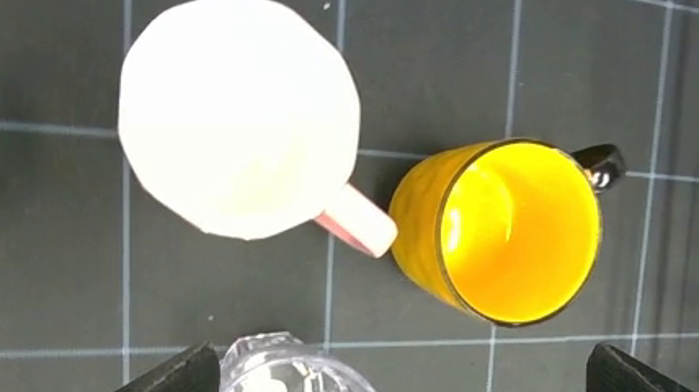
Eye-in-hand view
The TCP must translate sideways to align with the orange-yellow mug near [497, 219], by 52 millimetres to the right.
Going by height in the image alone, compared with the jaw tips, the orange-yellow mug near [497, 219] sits higher.
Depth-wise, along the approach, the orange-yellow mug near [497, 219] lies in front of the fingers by 188 millimetres.
